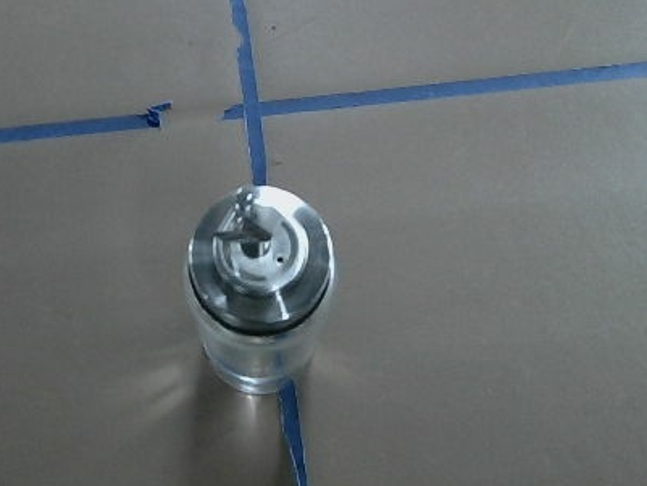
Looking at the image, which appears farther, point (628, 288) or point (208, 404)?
point (628, 288)

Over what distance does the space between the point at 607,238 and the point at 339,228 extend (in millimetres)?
159

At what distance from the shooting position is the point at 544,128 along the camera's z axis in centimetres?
47.7

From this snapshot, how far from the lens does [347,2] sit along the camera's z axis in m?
0.49

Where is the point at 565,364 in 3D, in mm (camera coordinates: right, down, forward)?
(134, 67, 436)

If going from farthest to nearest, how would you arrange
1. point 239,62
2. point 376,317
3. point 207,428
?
point 239,62
point 376,317
point 207,428

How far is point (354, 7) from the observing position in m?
0.49

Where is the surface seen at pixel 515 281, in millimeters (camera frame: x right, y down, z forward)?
(110, 22, 446)

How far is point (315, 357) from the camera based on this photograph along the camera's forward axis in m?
0.42

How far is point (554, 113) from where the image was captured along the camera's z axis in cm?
48.1

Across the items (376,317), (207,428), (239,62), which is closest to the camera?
(207,428)

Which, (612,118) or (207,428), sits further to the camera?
(612,118)

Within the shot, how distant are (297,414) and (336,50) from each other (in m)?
0.23

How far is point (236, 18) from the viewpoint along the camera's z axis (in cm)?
47.7

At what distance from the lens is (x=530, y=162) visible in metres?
0.47

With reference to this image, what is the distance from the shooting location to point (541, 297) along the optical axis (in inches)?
17.53

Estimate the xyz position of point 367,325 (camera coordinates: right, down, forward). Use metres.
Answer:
(0.024, 0.046, 0.429)

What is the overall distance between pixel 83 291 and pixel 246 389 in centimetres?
10.8

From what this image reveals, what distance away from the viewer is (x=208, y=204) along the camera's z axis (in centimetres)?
43.9

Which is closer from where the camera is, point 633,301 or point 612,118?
point 633,301

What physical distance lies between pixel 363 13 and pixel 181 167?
0.526 feet

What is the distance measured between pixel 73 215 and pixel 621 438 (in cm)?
32.9

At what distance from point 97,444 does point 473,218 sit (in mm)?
249
